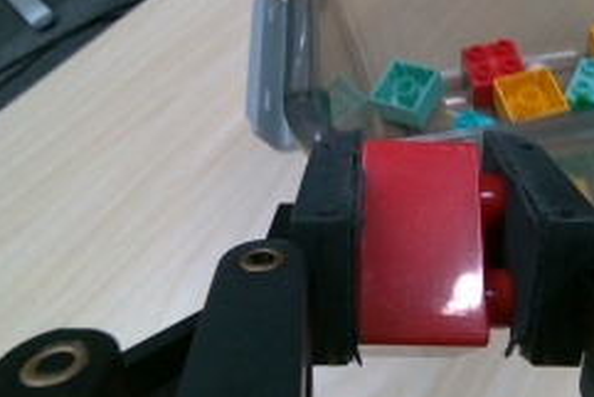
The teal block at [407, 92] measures 1.4 inches across.
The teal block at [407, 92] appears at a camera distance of 12.4 inches.
